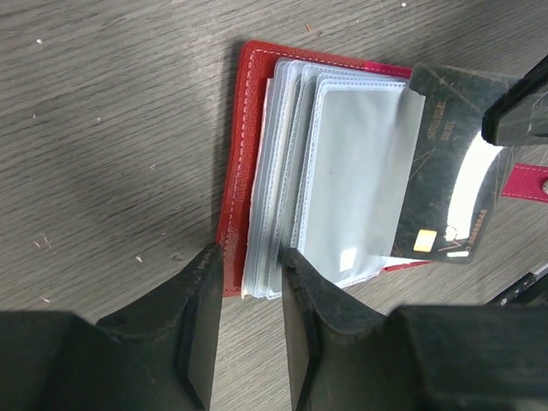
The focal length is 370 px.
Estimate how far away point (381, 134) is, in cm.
14.9
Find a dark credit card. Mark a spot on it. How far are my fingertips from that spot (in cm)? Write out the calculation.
Where the fingertips would meet: at (250, 252), depth ≈ 14.9 cm
Dark credit card: at (461, 166), depth ≈ 15.6 cm
Ahead = object depth − fingertip depth = 15.6 − 14.9 = 0.7 cm
Right of the fingertips ≈ 9.0 cm
Down from the fingertips ≈ -3.5 cm
Total distance = √(ahead² + right² + down²) = √(0.7² + 9.0² + (-3.5)²) = 9.7 cm
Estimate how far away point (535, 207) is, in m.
0.264
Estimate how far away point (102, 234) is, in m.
0.131
